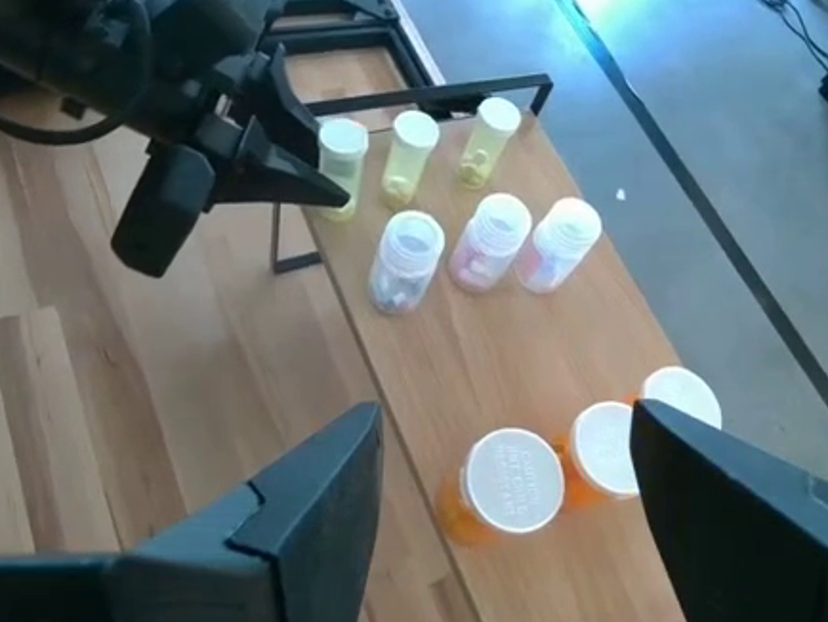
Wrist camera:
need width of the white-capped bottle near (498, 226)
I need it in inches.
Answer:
1.2 inches or so.
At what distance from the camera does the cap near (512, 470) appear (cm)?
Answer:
It's about 27.0 centimetres away.
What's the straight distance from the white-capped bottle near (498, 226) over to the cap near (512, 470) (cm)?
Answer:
I'd say 13.7 centimetres.
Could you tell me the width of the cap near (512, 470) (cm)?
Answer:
The cap near (512, 470): about 4.6 centimetres.
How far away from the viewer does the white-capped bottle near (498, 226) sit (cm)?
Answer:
The camera is 34.1 centimetres from the white-capped bottle near (498, 226).
